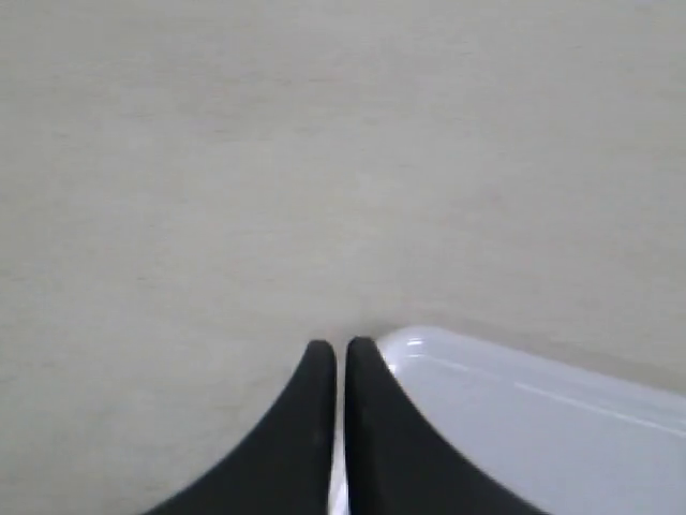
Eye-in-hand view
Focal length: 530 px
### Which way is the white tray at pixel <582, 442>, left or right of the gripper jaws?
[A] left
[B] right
B

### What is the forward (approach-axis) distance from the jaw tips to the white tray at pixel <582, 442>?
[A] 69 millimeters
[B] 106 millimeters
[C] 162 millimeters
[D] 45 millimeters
B

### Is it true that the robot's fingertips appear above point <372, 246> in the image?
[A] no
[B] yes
A

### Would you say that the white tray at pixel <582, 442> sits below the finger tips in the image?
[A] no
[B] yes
B

